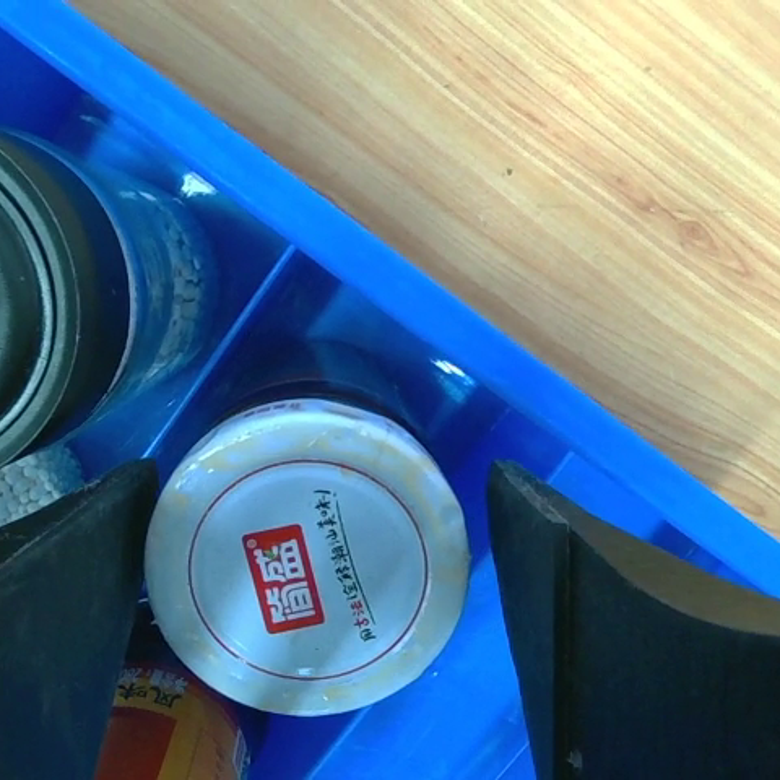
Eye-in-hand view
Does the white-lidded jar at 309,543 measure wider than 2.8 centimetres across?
Yes
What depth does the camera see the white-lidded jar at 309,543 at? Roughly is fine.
13 centimetres
